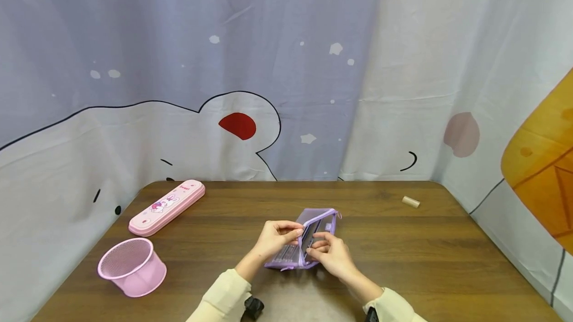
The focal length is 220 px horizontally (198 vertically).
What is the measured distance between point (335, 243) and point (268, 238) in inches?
5.39

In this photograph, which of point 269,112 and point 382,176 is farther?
point 382,176

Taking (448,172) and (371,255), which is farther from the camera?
(448,172)

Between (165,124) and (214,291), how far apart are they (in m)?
0.506

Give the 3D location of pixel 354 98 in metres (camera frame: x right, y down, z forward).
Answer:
(0.184, -0.186, 0.597)

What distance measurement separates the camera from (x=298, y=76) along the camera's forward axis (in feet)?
1.841

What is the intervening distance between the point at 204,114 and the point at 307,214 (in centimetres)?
41.5

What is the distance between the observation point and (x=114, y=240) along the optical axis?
23.65 inches

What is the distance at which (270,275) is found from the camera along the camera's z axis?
0.492m

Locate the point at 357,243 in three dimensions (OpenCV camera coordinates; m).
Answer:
(0.180, 0.233, 0.565)

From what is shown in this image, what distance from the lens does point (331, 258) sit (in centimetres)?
42.1

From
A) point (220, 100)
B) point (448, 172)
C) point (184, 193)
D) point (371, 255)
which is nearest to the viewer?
point (371, 255)

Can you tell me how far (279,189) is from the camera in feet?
2.497

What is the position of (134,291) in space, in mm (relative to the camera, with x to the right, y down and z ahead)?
(-303, 288, 451)

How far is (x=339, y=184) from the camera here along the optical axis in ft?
2.561

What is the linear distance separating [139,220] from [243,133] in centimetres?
37.3

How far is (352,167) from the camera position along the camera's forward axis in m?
0.753

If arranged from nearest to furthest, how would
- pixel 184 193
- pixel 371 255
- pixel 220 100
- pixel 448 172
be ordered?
pixel 371 255, pixel 220 100, pixel 184 193, pixel 448 172

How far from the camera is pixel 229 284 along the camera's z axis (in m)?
0.376

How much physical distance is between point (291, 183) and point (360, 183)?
24.1 centimetres

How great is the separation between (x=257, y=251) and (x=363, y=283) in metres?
0.198

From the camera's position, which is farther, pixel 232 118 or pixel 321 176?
pixel 321 176

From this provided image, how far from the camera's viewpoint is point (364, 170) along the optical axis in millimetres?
756
